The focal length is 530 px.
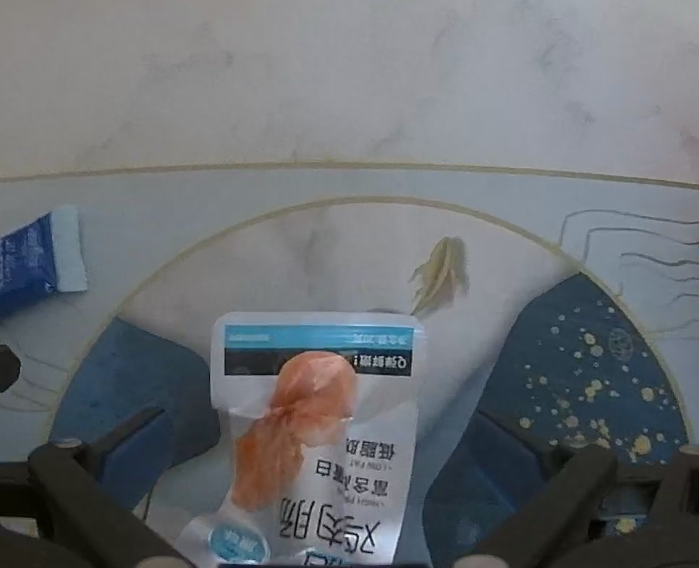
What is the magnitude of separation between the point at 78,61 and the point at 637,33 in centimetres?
38.5

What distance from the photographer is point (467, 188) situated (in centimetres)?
23.3

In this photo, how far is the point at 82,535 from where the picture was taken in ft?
0.190

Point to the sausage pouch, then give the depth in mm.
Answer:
[315,433], 165 mm

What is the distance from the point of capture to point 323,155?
0.250m

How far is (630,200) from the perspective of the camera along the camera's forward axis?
224mm

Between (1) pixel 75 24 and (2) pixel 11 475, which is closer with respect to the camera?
(2) pixel 11 475

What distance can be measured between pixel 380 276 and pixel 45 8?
416 millimetres

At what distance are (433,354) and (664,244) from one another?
0.120m

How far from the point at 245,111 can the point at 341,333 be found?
151 millimetres

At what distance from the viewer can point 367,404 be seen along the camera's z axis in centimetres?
17.5

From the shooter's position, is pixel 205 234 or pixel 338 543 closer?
pixel 338 543

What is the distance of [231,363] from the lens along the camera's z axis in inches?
6.77

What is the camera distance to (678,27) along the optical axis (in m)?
0.304

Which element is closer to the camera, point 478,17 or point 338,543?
point 338,543

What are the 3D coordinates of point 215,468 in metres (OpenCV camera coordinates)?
(-0.046, 0.064, 0.176)

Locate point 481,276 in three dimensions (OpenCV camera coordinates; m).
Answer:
(0.052, -0.003, 0.209)

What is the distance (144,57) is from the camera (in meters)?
0.312
